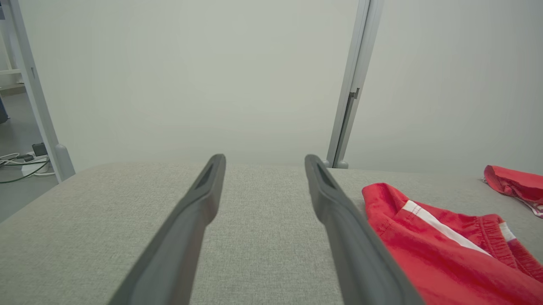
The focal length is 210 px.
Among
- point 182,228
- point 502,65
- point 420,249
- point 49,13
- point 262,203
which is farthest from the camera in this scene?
point 502,65

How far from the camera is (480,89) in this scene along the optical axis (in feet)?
2.147

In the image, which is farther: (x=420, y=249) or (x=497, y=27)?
(x=497, y=27)

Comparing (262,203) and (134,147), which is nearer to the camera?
(262,203)

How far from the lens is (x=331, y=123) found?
706 mm

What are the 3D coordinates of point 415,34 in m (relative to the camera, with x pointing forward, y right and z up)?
(0.594, 0.419, 0.328)

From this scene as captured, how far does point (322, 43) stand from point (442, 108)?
0.463 meters

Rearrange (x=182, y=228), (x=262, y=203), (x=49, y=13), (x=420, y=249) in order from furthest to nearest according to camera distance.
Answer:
(x=49, y=13), (x=262, y=203), (x=420, y=249), (x=182, y=228)

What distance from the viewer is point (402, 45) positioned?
60.7 cm

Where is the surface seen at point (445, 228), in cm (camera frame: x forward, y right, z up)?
(24.6, 21.1, -10.0)

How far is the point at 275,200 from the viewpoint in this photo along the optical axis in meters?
0.331

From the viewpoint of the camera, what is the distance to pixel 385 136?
28.60 inches

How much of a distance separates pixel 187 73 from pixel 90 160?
512 millimetres

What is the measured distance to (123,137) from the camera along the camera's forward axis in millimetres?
717

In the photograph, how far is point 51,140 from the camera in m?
0.721

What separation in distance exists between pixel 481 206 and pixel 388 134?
1.313ft

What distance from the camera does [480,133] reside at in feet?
2.352

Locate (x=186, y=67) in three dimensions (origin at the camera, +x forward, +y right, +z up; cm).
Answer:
(62.5, -25.9, 23.9)

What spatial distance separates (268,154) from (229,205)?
442 millimetres

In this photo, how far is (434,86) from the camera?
654 mm

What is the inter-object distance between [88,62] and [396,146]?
1046 mm

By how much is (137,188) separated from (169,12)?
0.498 meters

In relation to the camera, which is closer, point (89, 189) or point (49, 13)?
point (89, 189)
